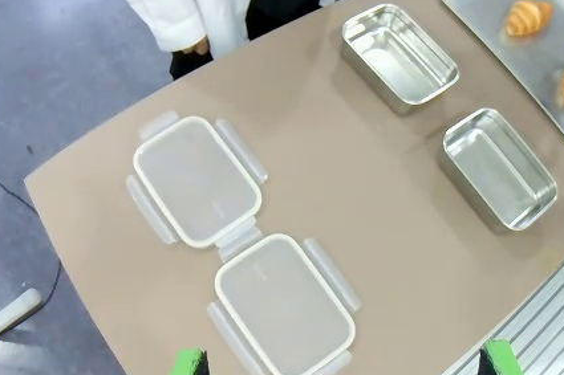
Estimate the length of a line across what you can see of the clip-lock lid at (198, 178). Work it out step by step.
True size: about 13.1 cm
Edges: (160, 207), (232, 154)
Apparent size = sqrt((232 - 160)^2 + (207 - 154)^2) = 89 px
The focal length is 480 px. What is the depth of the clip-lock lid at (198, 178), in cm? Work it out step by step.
Depth = focal length * true size / apparent size = 480 * 13.1 / 89 = 70.7 cm
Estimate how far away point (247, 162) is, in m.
0.685
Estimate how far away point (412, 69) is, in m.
0.786
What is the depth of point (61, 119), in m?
1.567
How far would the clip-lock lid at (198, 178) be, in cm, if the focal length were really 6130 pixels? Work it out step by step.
Depth = focal length * true size / apparent size = 6130 * 13.1 / 89 = 902.3 cm
